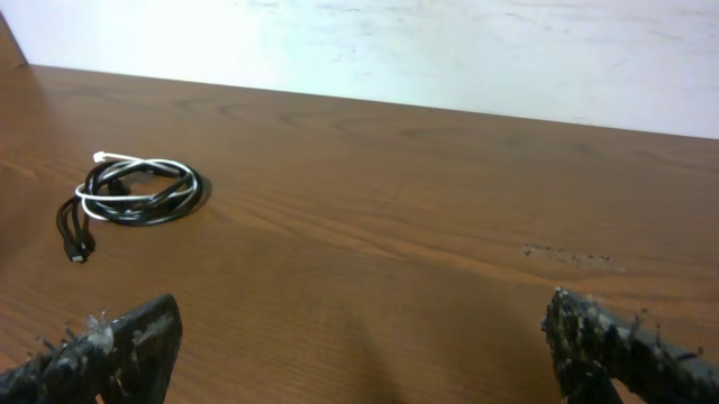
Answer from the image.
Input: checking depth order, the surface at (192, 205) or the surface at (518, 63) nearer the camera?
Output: surface at (192, 205)
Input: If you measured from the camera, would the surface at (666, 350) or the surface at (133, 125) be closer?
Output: surface at (666, 350)
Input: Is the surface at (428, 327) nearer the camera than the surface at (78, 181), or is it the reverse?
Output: surface at (428, 327)
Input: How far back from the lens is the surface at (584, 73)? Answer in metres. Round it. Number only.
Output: 0.48
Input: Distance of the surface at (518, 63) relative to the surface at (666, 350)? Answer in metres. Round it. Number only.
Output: 0.52
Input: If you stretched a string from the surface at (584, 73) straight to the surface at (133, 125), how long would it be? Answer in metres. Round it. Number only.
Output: 0.65
